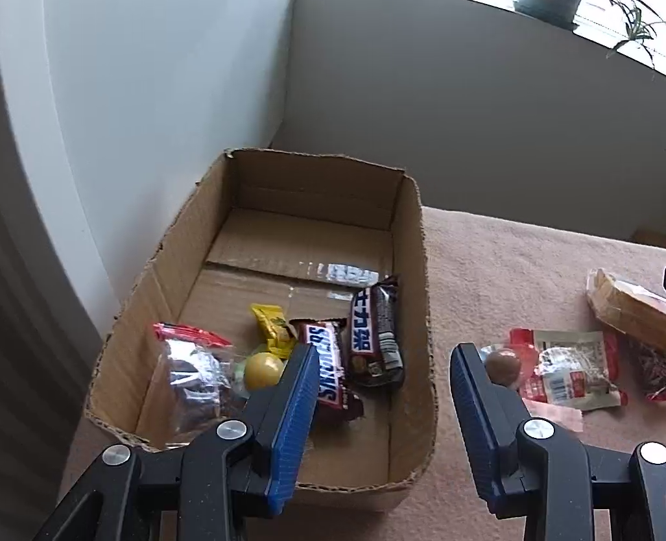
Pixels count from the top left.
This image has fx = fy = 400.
Query: Is pixel [187, 78] nearer the camera than pixel [658, 403], or is it the reverse? Return JSON.
Result: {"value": "pixel [658, 403]"}
Query: Pixel [279, 300] nearer to the lens than pixel [598, 67]? Return JSON.
Result: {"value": true}
Query: which one is more distant pixel [396, 80] or pixel [233, 434]
Return JSON.
Result: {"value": "pixel [396, 80]"}
Query: Estimate how far pixel [233, 434] lies from pixel [187, 78] in the physical scene. [millimetres] Return JSON.
Result: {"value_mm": 348}
Query: i need the depth for pixel [146, 163]
[millimetres] Return JSON.
Result: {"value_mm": 294}
Query: Pixel [279, 300] from pixel [146, 163], distance (millimetres)? Return JSON.
Result: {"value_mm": 157}
